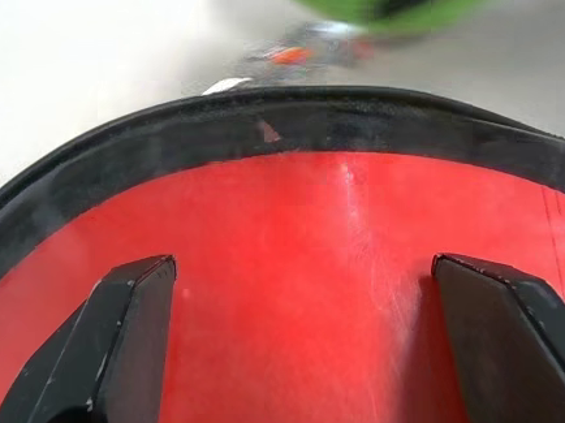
Please identify which of the spot at pixel x=349, y=104 and the spot at pixel x=167, y=9 is nearest the camera. -> spot at pixel x=349, y=104
What is the distance between the camera and the spot at pixel x=72, y=34, in cm? -> 18.4
Looking at this photo, what's the depth of the spot at pixel x=198, y=30, in cm? -> 17.8
How far does the spot at pixel x=306, y=242 lie from the point of view of this shot, in cm? -> 11.5
The spot at pixel x=72, y=34 and the spot at pixel x=126, y=362: distance, in cm? -> 15.3
If I'm looking through this camera, how far away is the spot at pixel x=126, y=362, in cm? -> 6.8
Estimate depth: the spot at pixel x=313, y=302. I need it in cm. -> 10.7
If you measured straight from the spot at pixel x=306, y=242 to the spot at pixel x=313, y=302 with a ruler, what would you get, in cm? -> 1.5
